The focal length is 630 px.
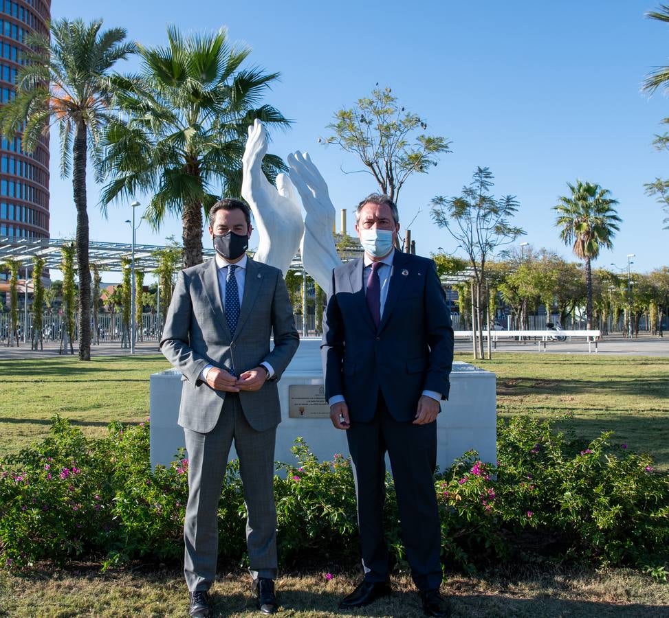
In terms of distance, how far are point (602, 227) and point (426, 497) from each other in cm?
3325

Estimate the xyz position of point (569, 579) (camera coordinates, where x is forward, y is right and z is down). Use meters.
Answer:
(3.56, 1.33, 1.54)

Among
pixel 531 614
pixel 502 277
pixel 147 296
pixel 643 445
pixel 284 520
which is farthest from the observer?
pixel 147 296

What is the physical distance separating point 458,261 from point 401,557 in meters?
27.9

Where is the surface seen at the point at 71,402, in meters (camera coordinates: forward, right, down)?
(10.81, -4.53, 1.60)

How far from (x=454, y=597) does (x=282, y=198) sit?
392 cm

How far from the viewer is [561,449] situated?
5270 mm

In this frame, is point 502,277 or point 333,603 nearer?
point 333,603

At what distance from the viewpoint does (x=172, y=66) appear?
1314 centimetres

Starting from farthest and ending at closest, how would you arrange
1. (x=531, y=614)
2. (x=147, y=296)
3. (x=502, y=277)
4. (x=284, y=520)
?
1. (x=147, y=296)
2. (x=502, y=277)
3. (x=284, y=520)
4. (x=531, y=614)

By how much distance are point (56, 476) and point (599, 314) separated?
65.0 meters

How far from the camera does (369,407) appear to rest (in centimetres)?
314

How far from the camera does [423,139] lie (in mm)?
14258

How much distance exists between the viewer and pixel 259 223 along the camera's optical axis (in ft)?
19.1

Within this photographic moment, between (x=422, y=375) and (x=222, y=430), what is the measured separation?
103cm

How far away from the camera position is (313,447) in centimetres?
492

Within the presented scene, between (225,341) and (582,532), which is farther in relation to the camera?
(582,532)

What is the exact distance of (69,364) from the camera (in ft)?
65.2

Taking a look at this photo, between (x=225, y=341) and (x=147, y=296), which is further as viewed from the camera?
(x=147, y=296)

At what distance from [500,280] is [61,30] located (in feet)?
103

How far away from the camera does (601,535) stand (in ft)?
12.3

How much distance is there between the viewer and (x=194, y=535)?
10.3 feet

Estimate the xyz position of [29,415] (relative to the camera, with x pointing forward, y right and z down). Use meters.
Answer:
(9.23, -4.47, 1.57)
